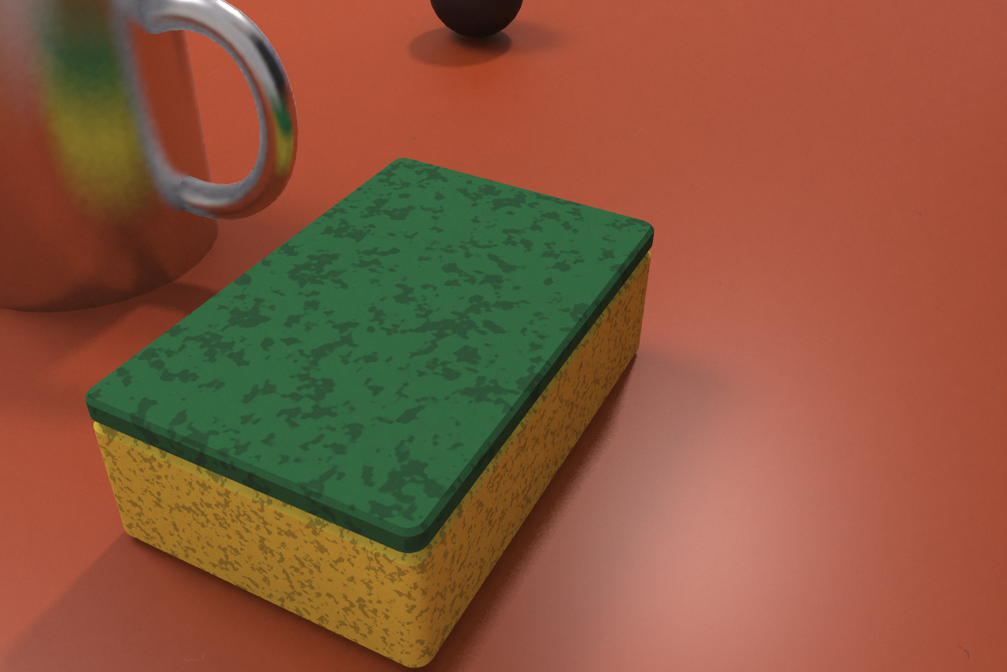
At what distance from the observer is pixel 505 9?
0.425 m

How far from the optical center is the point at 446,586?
0.179m

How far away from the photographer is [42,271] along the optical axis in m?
0.264

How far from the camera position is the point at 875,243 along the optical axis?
31.1 centimetres

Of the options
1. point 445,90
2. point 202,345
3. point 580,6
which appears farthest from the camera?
point 580,6

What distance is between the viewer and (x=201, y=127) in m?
0.288

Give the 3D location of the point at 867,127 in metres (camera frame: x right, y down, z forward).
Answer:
(0.139, -0.080, 0.379)

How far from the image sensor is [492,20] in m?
0.427

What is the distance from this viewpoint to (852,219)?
322 mm

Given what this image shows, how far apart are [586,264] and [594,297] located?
0.013 m

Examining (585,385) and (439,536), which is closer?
(439,536)

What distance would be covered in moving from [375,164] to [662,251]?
0.354 ft

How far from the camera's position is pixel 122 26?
0.792 feet

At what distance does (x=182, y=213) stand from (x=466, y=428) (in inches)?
5.53

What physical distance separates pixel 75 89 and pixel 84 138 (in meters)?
0.013

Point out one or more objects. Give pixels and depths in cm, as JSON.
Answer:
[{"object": "sponge", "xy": [378, 400], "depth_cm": 18.6}]

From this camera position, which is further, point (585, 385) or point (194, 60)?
point (194, 60)

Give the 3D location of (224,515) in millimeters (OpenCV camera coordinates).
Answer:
(-52, 33, 184)
